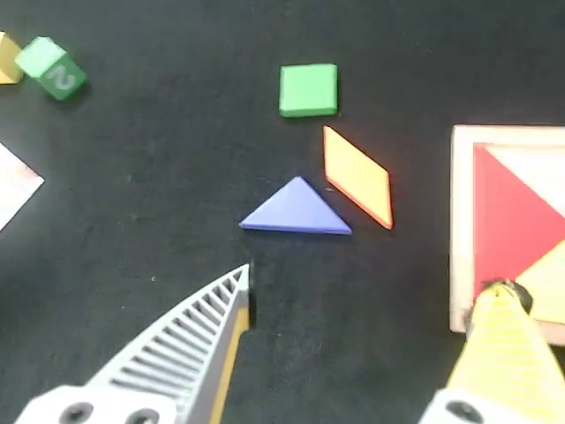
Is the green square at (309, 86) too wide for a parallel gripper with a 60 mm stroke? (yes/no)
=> no
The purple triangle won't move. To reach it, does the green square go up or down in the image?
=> down
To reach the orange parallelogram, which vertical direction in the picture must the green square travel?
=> down
